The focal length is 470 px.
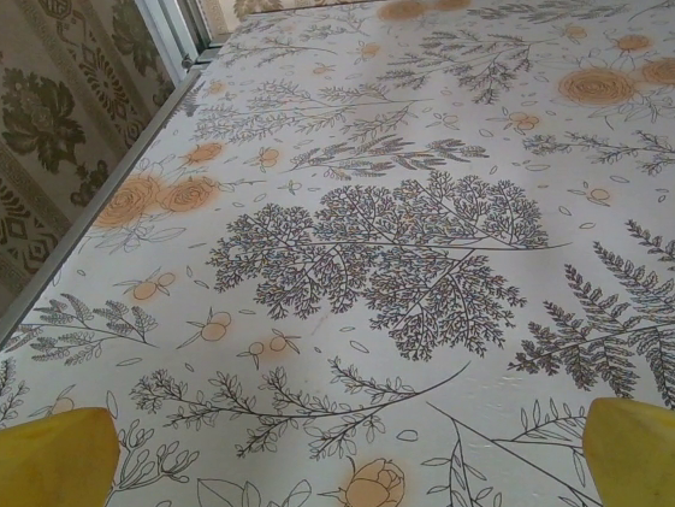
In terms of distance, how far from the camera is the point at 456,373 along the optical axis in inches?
6.61

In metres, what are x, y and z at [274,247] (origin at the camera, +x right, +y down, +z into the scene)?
(-0.030, -0.003, 0.227)

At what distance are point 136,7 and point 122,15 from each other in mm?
22

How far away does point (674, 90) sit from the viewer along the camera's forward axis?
9.93 inches

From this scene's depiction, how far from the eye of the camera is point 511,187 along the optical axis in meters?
0.226

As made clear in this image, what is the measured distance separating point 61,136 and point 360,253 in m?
0.265

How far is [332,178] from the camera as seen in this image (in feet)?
0.833

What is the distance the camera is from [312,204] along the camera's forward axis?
24.3cm

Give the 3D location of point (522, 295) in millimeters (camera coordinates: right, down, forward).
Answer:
(73, 17, 185)

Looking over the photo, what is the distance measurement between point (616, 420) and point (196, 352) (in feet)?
0.513

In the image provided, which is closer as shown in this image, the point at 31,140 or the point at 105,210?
the point at 105,210

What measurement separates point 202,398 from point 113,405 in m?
0.037

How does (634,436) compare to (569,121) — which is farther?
(569,121)

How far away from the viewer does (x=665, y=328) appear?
0.165 m

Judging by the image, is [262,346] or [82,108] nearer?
[262,346]

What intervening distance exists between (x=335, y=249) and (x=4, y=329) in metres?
0.182

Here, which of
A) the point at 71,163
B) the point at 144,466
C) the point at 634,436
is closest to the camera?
the point at 634,436

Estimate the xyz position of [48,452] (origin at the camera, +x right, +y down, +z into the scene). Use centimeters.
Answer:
(-4.7, 3.2, 7.6)

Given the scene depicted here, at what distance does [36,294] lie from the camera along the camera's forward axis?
0.258 m

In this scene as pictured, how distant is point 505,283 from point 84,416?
0.512 ft

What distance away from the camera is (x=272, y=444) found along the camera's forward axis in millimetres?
163

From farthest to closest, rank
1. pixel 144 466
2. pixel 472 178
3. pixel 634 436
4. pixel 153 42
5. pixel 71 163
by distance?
pixel 153 42
pixel 71 163
pixel 472 178
pixel 144 466
pixel 634 436

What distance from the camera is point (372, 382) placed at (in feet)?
0.564
